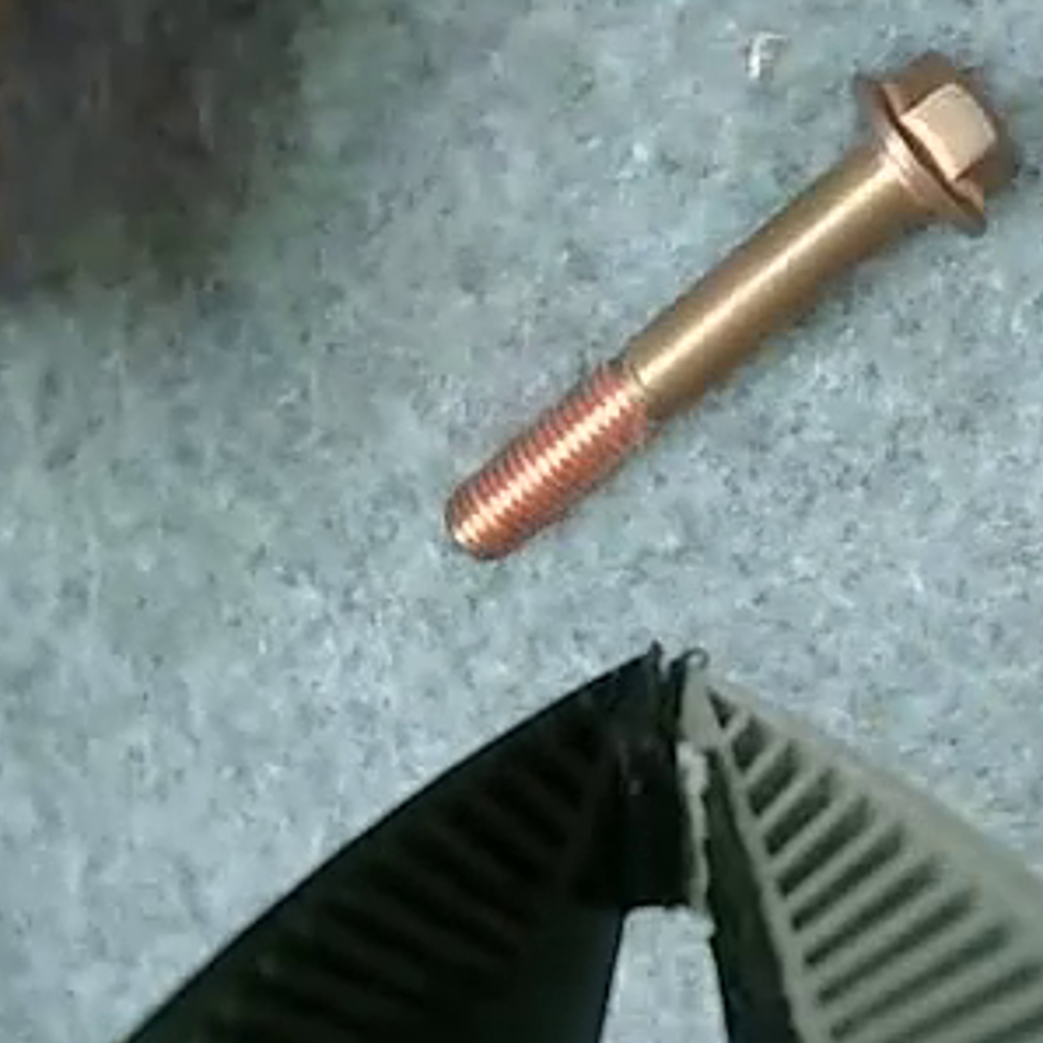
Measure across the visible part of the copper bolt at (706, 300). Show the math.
Physical span ≈ 6.6 cm
Edge pixels: (500, 445), (988, 105)
Span in the image = sqrt((988 - 500)^2 + (445 - 105)^2) = 595 px
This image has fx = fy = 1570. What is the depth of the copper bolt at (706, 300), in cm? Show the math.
Distance from the camera = focal length * physical span / span in the image = 1570 * 6.6 / 595 = 17.4 cm
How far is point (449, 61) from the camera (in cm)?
15.9
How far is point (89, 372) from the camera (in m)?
0.170
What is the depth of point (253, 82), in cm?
15.7
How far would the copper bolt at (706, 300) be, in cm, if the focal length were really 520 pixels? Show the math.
Distance from the camera = focal length * physical span / span in the image = 520 * 6.6 / 595 = 5.8 cm
